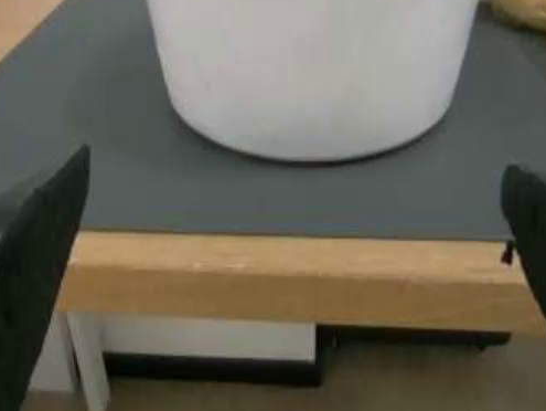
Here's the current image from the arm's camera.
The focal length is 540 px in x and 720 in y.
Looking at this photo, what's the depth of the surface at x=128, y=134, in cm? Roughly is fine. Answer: Approximately 34 centimeters
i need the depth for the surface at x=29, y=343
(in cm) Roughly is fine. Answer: Approximately 10 centimeters
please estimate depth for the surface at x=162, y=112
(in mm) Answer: Approximately 363 millimeters
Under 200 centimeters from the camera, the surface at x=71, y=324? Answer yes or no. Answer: Yes
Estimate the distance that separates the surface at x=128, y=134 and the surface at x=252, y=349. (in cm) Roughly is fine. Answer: Approximately 93 centimeters
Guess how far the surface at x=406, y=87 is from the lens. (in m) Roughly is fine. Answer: Approximately 0.29 meters
